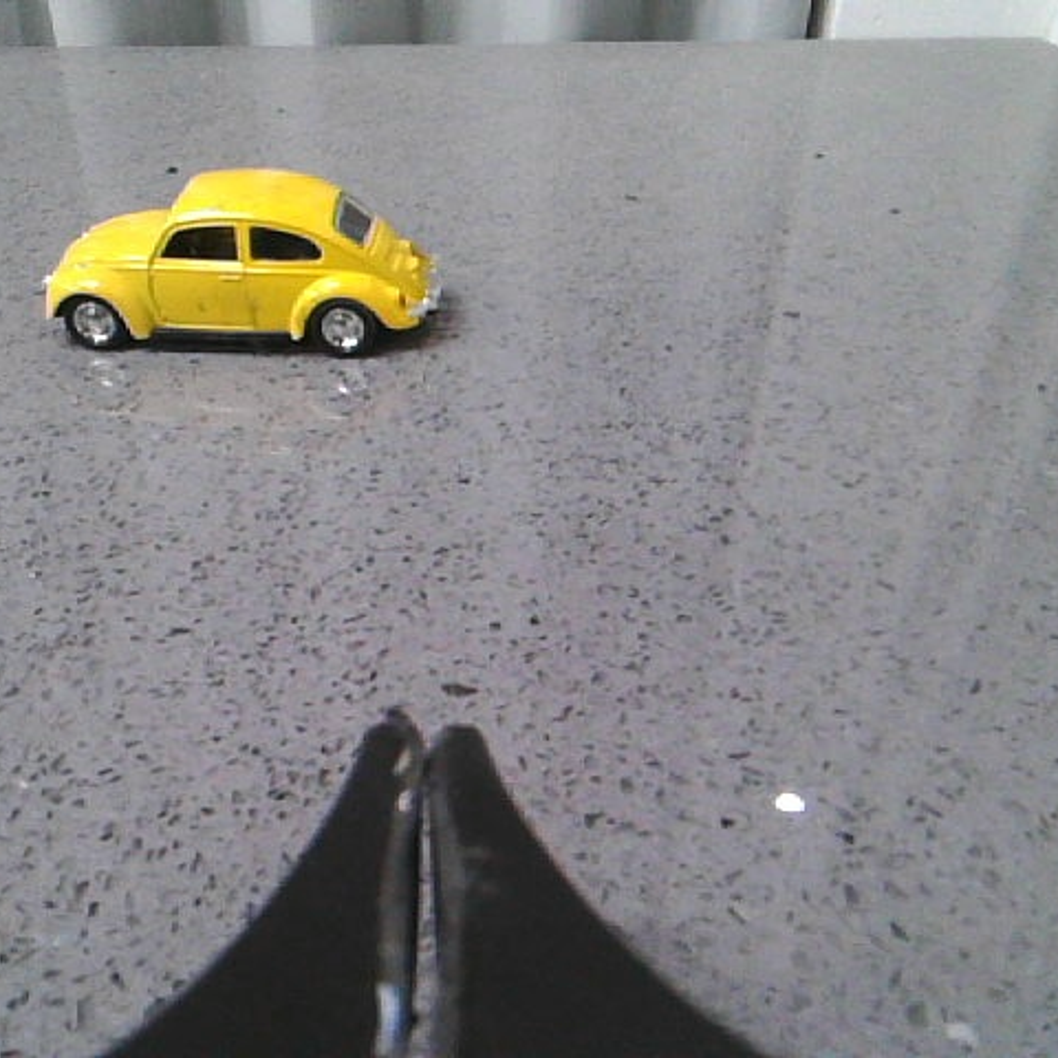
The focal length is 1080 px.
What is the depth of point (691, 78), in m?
0.529
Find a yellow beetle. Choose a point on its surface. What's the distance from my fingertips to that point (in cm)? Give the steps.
Where the fingertips would meet: at (426, 798), depth ~ 11.7 cm
Yellow beetle: at (263, 252), depth ~ 29.0 cm
Ahead = object depth - fingertip depth = 29.0 - 11.7 = 17.3 cm
Right of the fingertips ~ -4.3 cm
Down from the fingertips ~ -10.0 cm
Distance = sqrt(ahead**2 + right**2 + down**2) = sqrt(17.3**2 + (-4.3)**2 + (-10.0)**2) = 20.4 cm
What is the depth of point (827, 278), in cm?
33.4
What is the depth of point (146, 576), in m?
0.221
